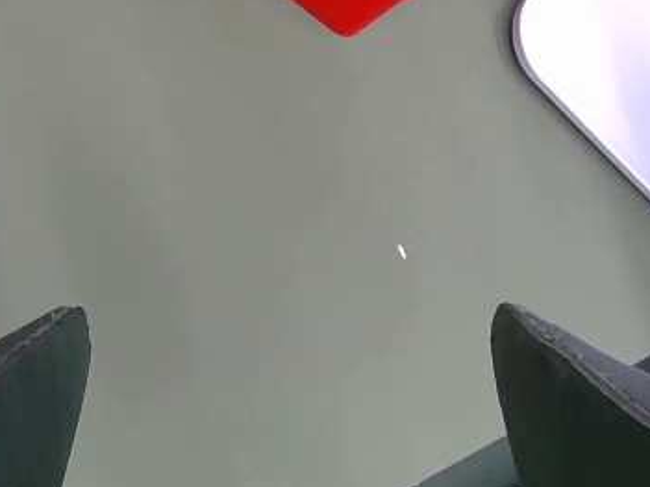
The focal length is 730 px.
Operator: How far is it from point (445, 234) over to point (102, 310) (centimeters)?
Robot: 19.5 cm.
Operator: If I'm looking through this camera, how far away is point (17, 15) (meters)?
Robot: 0.312 m.
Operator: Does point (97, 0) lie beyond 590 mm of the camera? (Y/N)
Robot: N.
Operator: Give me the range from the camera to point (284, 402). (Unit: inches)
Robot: 13.9 in.
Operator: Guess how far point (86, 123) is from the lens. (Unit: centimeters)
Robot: 32.2 cm.
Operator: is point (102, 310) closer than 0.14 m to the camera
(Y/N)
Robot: N.
